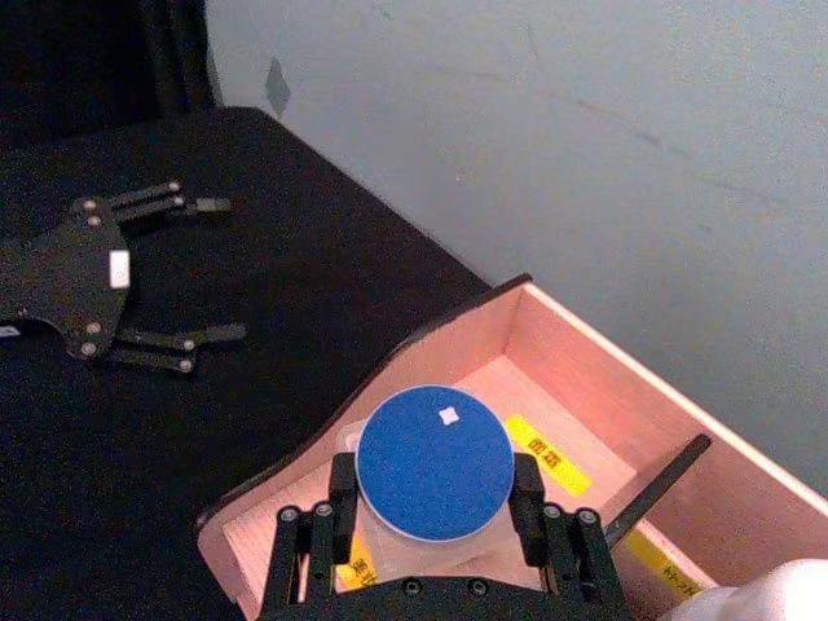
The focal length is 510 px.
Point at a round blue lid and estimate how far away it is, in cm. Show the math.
Pixel: (434, 461)
Endpoints: (379, 407), (491, 520)
Apparent span = √((491 − 379)² + (520 − 407)²) = 159 px
Actual span ≈ 4.6 cm
Depth = focal length × actual span ÷ apparent span = 510 × 4.6 ÷ 159 = 14.8 cm
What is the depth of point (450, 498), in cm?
14.5
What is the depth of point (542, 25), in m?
0.328
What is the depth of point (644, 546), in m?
0.184
